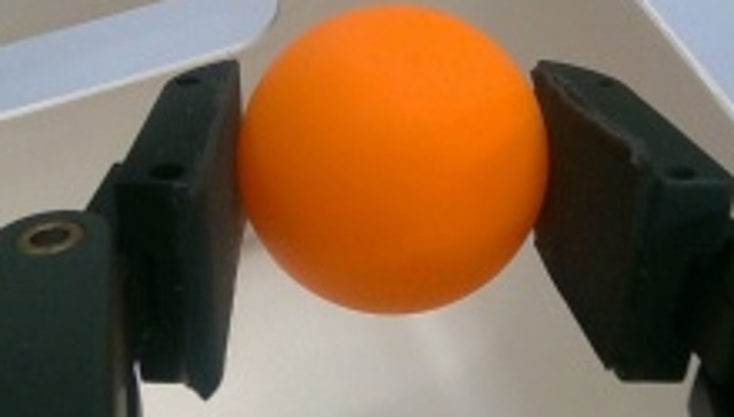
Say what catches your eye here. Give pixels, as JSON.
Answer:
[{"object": "ball", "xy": [392, 158]}]

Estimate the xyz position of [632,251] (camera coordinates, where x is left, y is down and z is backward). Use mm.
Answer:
(-30, 5, -83)

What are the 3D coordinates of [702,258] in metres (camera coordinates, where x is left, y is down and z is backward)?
(-0.038, 0.006, -0.083)

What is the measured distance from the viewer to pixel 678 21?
1.068ft

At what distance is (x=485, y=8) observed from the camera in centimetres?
16.3

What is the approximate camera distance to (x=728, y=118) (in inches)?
4.73

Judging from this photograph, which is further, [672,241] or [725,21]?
[725,21]

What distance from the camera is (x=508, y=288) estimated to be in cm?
23.2

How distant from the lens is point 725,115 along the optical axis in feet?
0.40

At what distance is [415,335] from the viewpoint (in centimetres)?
24.2

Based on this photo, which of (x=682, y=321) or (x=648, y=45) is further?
(x=648, y=45)

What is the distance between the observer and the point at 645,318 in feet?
0.28

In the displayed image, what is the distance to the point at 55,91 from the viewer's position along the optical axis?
27.5 cm

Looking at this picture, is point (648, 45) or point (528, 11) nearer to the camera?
point (648, 45)

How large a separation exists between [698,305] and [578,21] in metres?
0.07

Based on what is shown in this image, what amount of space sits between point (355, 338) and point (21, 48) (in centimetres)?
17.6

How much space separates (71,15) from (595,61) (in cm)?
11.0

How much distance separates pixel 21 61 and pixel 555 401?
23.2cm
